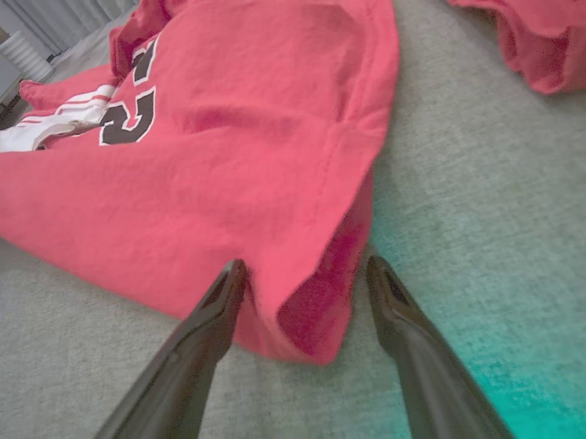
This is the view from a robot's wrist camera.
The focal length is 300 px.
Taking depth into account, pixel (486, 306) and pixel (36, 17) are 4.20 meters apart.
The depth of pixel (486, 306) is 0.08 meters.
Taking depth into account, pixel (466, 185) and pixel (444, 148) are 0.02 meters apart.
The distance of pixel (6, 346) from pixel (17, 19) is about 4.12 meters.
